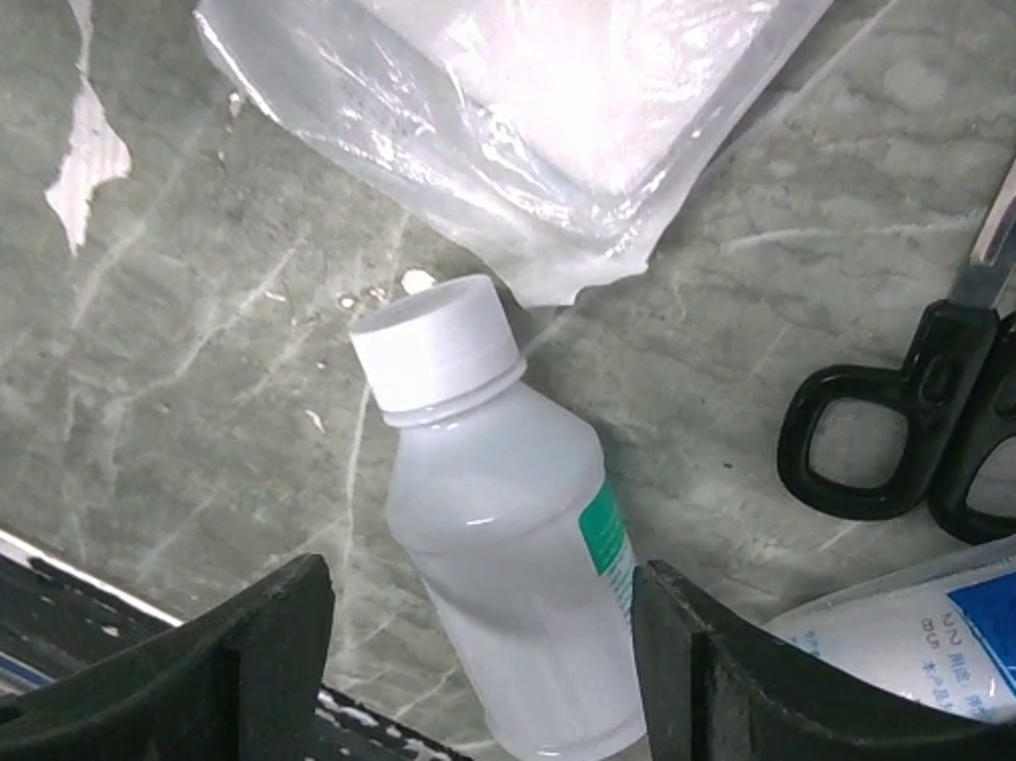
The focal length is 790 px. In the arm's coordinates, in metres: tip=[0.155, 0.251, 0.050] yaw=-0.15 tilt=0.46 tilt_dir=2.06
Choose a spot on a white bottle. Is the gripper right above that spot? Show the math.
White bottle: at (506, 563)
Going straight down, the gripper lands at: (494, 565)
Offset right in the image: about 0.002 m
Offset up in the image: about 0.001 m
Image right, in the arm's axes = (cos(yaw), sin(yaw)) = (cos(-0.15), sin(-0.15)) = (0.989, -0.149)
Image up, in the arm's axes = (-sin(yaw), cos(yaw)) = (0.149, 0.989)
Move = offset right * image right + offset up * image up = 0.002 * (0.989, -0.149) + 0.001 * (0.149, 0.989) = (0.002, 0.001) m
New position = tip + move = (0.155, 0.251) + (0.002, 0.001) = (0.157, 0.252) m
Length of the move = sqrt(0.002^2 + 0.001^2) = 0.002 m
Lined up (within 0.02 m)? 0.002 < 0.02, so yes
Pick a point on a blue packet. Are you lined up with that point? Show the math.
Blue packet: at (998, 633)
Going straight down, the gripper lands at: (494, 565)
Offset right in the image: about 0.092 m
Offset up in the image: about -0.009 m
Image right, in the arm's axes = (cos(yaw), sin(yaw)) = (cos(-0.15), sin(-0.15)) = (0.989, -0.149)
Image up, in the arm's axes = (-sin(yaw), cos(yaw)) = (0.149, 0.989)
Move = offset right * image right + offset up * image up = 0.092 * (0.989, -0.149) + (-0.009) * (0.149, 0.989) = (0.090, -0.023) m
New position = tip + move = (0.155, 0.251) + (0.090, -0.023) = (0.245, 0.228) m
Length of the move = sqrt(0.090^2 + (-0.023)^2) = 0.093 m
Lined up (within 0.02 m)? 0.093 >= 0.02, so no
